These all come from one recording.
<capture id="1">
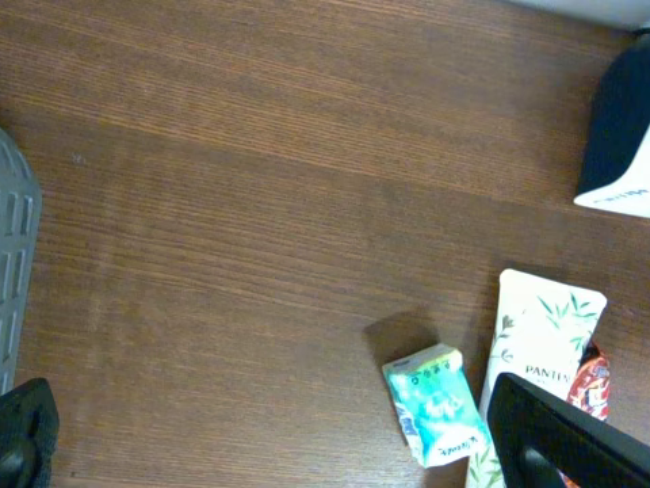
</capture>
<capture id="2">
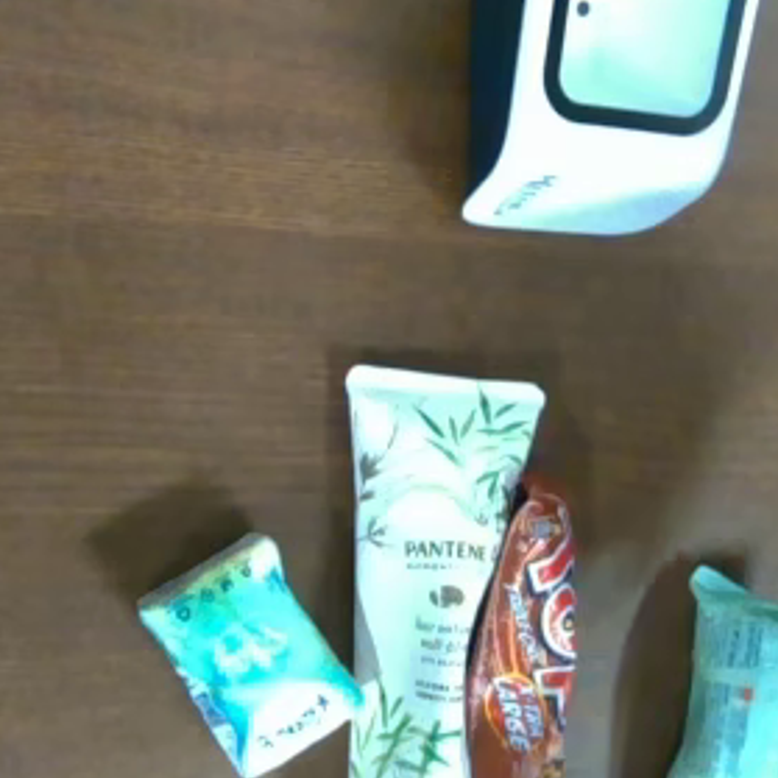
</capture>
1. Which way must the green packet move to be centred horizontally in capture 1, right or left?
left
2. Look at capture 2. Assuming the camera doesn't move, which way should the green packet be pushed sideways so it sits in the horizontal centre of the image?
right
